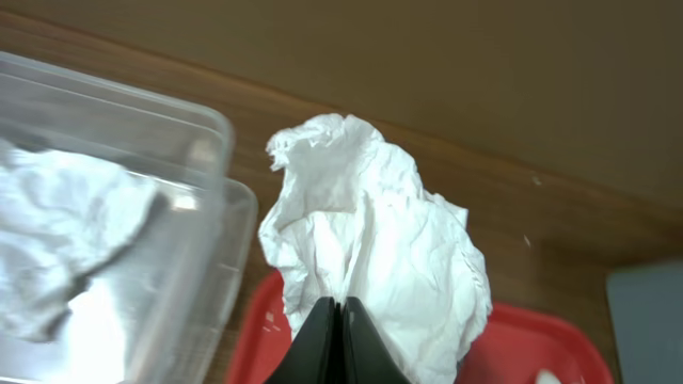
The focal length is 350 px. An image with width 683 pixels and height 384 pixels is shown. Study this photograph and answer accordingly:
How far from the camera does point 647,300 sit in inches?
11.90

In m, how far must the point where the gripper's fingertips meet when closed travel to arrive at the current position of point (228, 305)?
0.194

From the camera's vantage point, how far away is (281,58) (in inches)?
13.01

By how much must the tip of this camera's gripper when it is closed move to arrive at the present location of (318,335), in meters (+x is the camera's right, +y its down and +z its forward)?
(-0.004, -0.005, -0.025)

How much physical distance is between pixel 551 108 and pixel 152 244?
0.367 meters

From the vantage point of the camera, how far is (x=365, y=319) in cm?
7.7

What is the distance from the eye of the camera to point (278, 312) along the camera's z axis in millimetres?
270

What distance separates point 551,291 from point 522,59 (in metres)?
0.216

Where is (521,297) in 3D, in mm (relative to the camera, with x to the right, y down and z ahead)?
(167, 97, 320)

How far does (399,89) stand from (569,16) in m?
0.143

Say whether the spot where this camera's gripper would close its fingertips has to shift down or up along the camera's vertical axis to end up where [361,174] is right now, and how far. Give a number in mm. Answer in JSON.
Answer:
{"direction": "up", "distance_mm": 41}

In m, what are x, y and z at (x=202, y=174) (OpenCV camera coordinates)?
(-0.118, -0.016, 0.291)

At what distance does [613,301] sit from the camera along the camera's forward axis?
0.332 metres

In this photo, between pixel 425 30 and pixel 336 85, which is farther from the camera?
pixel 336 85

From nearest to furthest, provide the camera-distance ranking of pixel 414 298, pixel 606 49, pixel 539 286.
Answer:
pixel 414 298 < pixel 606 49 < pixel 539 286

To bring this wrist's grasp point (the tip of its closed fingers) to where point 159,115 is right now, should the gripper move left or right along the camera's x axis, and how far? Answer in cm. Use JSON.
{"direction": "left", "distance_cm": 11.9}

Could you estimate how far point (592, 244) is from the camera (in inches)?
14.35

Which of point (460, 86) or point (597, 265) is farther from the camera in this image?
point (597, 265)

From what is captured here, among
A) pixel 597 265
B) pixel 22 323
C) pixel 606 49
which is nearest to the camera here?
pixel 22 323

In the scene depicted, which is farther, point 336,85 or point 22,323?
point 336,85

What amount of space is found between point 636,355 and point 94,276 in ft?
1.454

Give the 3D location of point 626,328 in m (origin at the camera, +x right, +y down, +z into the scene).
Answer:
(0.259, 0.123, 0.311)

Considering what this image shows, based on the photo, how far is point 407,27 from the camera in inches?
11.07

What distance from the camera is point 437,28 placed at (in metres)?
0.277

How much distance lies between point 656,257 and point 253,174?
43.7 cm

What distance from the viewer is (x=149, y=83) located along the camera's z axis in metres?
0.345

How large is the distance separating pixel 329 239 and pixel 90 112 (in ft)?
0.724
